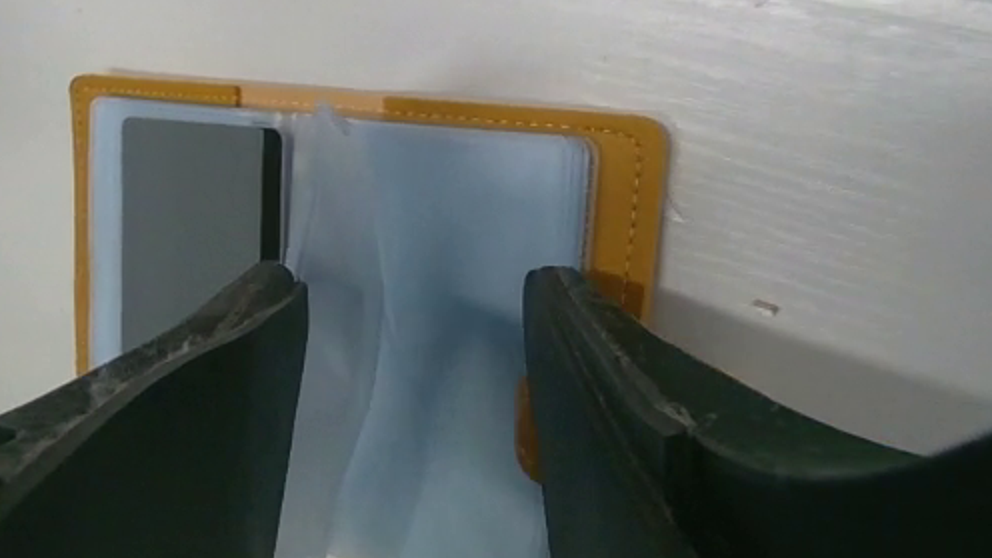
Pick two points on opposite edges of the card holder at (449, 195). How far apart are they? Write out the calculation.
True size ≈ 10.1 cm
Edges: (332, 552), (371, 94)
Size in the image = √((371 − 332)² + (552 − 94)²) = 460 px
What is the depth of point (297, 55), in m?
0.196
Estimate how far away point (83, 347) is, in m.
0.247
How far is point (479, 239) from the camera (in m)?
0.166
